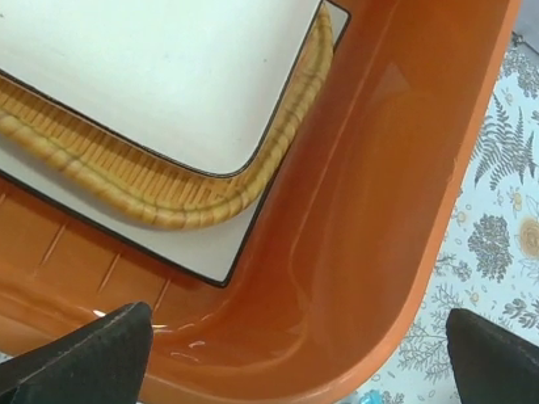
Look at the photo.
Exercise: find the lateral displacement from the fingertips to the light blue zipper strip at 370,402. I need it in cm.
right by 5.2
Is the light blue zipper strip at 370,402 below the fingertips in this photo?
yes
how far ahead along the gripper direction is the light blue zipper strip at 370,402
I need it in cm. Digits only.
7.7
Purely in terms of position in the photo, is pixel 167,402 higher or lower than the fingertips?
lower
